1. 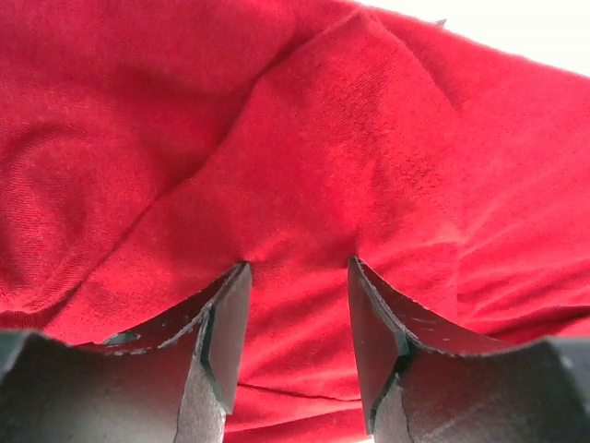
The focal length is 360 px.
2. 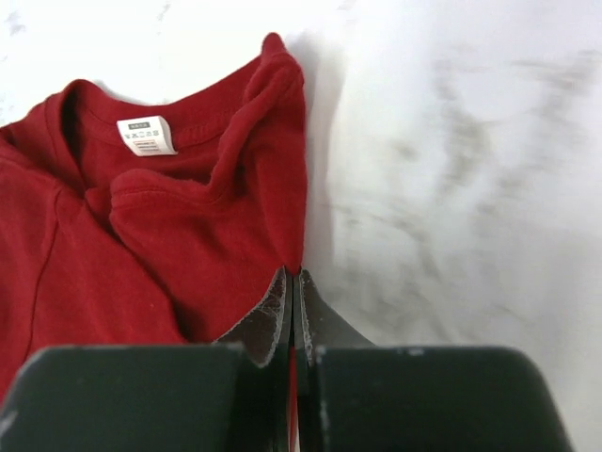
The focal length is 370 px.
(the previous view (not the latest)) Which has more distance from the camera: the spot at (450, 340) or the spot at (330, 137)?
the spot at (330, 137)
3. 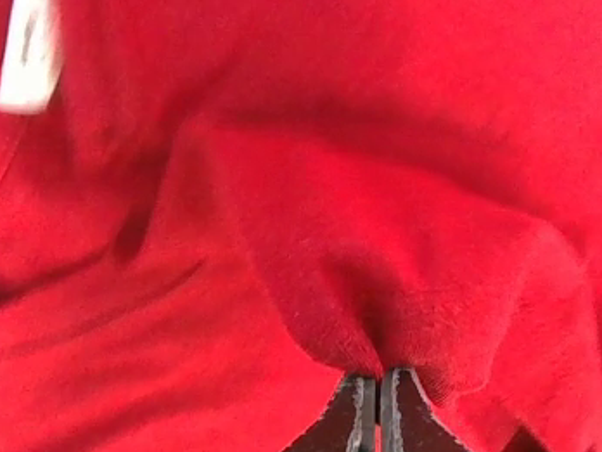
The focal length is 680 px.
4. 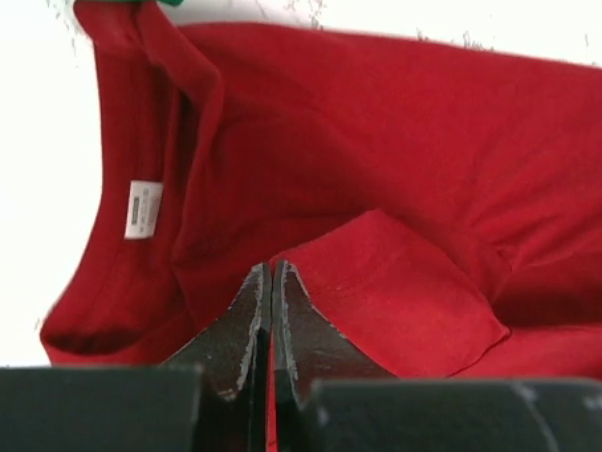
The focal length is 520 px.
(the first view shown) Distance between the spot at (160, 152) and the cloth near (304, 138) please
47 millimetres
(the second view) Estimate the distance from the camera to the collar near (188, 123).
182 millimetres
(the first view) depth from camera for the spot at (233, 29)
99 millimetres
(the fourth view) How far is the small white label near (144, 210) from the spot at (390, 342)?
133 millimetres
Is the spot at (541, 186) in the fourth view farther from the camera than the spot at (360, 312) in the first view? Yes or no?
yes
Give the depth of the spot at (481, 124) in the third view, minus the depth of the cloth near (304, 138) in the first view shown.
107 millimetres
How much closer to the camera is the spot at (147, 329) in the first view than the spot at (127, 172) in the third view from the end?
112 millimetres
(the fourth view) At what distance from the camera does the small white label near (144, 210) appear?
238 millimetres
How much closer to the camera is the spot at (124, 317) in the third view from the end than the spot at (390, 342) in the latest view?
64 millimetres
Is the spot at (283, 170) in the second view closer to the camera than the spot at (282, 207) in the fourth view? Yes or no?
yes
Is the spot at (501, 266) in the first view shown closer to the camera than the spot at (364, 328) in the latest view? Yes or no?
yes
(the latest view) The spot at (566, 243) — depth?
358 millimetres
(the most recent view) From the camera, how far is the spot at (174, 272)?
250 millimetres
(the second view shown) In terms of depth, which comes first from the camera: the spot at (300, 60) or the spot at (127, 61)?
the spot at (300, 60)
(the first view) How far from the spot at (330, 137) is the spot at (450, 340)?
74 millimetres
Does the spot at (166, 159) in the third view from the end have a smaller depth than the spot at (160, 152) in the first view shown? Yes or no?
no
